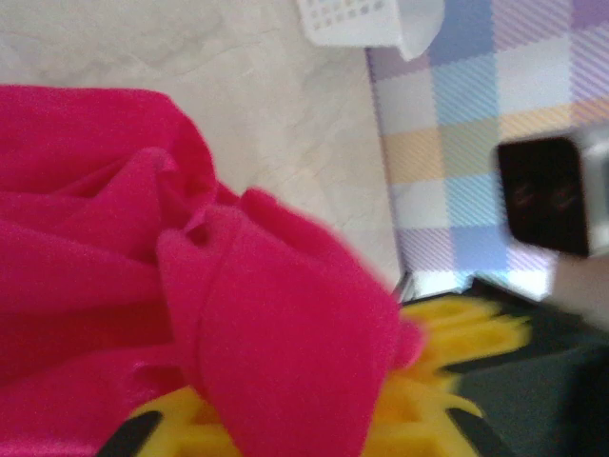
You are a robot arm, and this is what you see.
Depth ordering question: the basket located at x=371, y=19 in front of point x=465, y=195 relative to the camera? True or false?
true
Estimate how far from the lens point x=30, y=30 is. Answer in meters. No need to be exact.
0.17 m
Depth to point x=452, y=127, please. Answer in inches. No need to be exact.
23 in
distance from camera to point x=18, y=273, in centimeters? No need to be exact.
14 cm
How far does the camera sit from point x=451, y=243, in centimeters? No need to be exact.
66 cm
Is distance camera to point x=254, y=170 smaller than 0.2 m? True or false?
false
